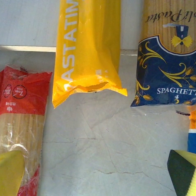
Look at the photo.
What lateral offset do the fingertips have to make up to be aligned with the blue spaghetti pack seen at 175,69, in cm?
Right: 7.7 centimetres.
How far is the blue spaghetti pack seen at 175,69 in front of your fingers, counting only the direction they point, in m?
0.083 metres.
